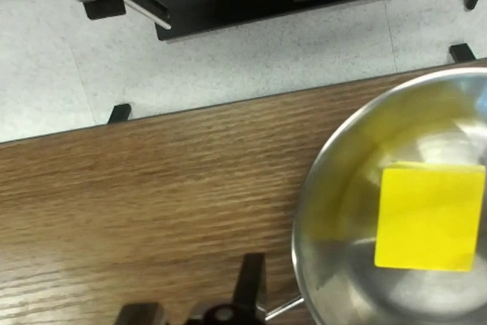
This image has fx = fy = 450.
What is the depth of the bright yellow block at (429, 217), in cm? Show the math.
Actual size ~ 4.2 cm
Edge pixels: (426, 268), (433, 164)
Size in the image = sqrt((433 - 426)**2 + (268 - 164)**2) = 104 px
Distance = focal length * actual size / size in the image = 450 * 4.2 / 104 = 18.2 cm
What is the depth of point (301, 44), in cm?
85.9
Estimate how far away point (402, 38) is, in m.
0.853
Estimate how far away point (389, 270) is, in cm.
20.9
